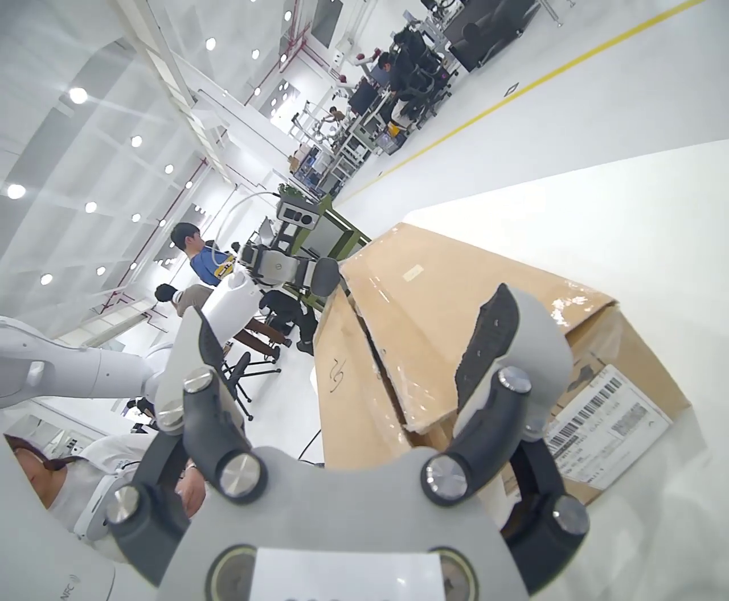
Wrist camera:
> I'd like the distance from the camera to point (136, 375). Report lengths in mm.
Its depth is about 503 millimeters.
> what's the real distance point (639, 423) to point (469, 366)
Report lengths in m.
Looks like 0.185 meters.
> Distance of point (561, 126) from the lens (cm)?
Point (561, 126) sits about 146.9 centimeters away.
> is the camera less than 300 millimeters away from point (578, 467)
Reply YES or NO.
YES
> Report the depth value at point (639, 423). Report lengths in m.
The camera is 0.167 meters from point (639, 423).
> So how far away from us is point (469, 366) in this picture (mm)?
It's roughly 92 millimeters from the lens.
